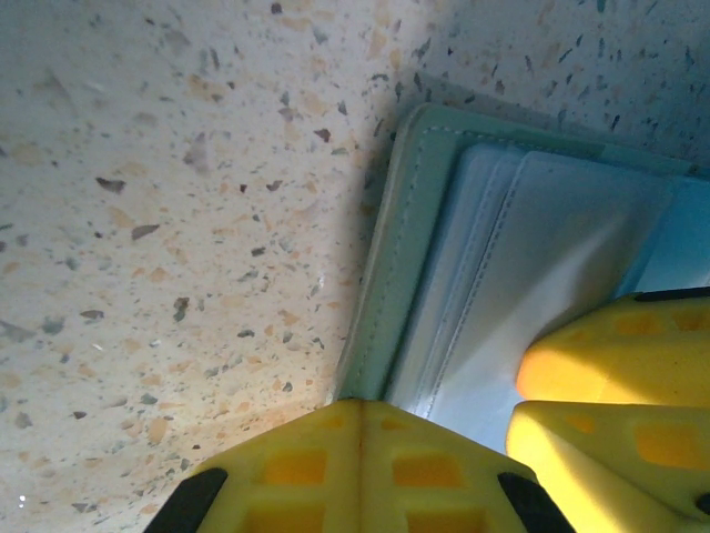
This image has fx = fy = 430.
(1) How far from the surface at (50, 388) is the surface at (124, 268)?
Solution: 2.2 cm.
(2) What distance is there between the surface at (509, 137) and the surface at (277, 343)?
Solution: 5.9 cm.
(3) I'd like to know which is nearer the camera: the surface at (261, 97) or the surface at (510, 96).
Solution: The surface at (261, 97).
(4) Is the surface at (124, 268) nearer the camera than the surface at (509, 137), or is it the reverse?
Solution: The surface at (124, 268).
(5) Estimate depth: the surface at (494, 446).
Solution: 12.7 cm.
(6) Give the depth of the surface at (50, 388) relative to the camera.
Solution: 6.4 cm.
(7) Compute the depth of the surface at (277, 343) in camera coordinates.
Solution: 8.1 cm.
